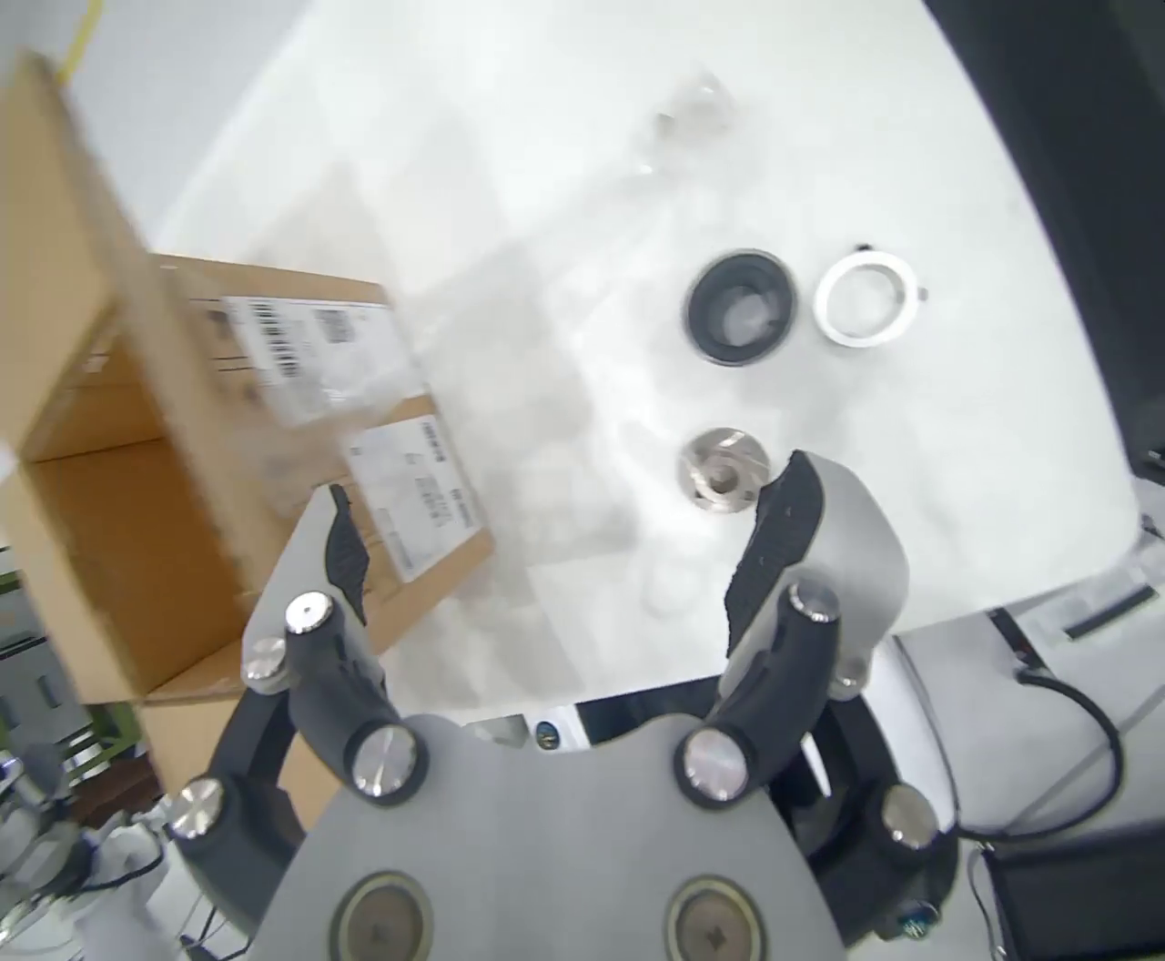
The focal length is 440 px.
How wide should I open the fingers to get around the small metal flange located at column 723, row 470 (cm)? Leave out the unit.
5.8
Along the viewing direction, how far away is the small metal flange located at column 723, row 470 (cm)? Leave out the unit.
28.3
